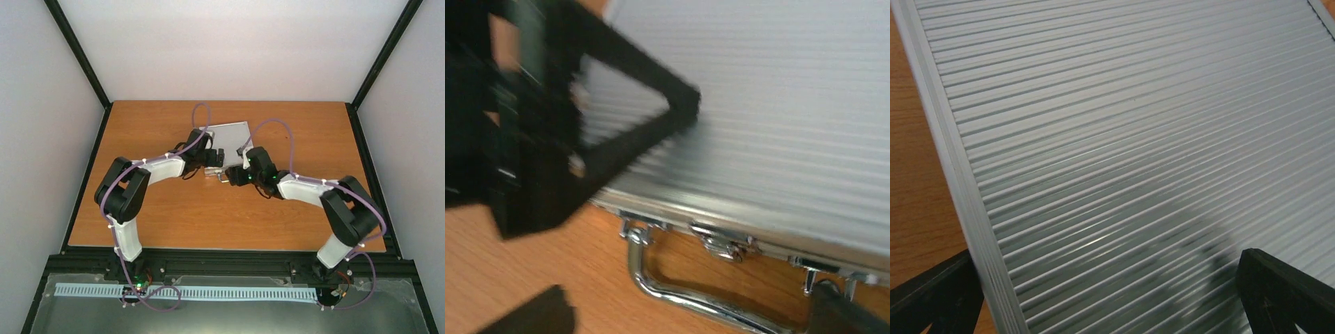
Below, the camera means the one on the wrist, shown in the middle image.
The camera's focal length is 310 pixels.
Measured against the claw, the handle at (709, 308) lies right.
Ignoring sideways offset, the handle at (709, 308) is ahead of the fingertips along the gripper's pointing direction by 47 millimetres.
